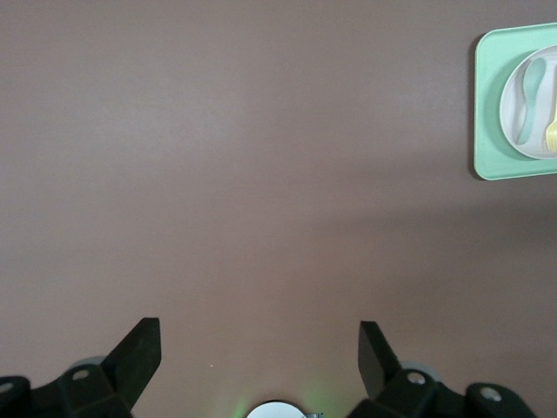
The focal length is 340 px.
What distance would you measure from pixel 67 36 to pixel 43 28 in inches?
1.54

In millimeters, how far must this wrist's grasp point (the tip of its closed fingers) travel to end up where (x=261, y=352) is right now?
582

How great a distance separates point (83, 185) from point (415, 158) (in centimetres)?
62.3

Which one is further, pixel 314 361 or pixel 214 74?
pixel 314 361

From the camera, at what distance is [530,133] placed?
2.023 feet

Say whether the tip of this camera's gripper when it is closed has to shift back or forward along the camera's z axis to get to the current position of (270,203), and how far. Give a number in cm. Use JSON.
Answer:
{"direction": "forward", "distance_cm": 47.6}

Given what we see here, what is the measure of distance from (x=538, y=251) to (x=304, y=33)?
623 millimetres

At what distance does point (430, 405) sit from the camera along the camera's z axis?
3.79 inches

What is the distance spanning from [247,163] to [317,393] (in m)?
0.508

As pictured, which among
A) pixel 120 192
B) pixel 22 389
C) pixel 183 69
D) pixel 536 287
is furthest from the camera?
pixel 536 287

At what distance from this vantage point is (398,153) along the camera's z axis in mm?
630

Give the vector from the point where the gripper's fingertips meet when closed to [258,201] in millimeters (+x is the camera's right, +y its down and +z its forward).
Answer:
(-33, -83, 475)

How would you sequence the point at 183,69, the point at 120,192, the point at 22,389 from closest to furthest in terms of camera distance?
the point at 22,389
the point at 183,69
the point at 120,192

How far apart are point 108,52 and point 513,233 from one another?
32.76 inches

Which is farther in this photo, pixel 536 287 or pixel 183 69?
pixel 536 287

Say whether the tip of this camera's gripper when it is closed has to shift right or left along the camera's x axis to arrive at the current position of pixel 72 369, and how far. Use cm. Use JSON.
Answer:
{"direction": "left", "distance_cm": 5.7}

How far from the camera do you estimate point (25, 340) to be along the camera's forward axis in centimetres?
68.3

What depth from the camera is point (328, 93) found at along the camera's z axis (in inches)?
23.86

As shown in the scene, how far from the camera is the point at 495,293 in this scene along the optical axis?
68.8 cm

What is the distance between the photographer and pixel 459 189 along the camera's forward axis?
2.117 ft

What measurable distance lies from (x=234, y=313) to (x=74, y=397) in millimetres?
605

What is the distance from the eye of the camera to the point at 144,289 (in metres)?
0.668

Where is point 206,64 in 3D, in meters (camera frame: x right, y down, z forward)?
(-0.131, -0.261, 0.590)

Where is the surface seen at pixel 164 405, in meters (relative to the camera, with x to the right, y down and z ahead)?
(-0.250, 0.414, 0.718)

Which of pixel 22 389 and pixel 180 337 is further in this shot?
pixel 180 337

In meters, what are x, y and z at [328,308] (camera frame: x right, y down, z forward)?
(0.096, 0.195, 0.684)

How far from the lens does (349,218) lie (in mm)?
651
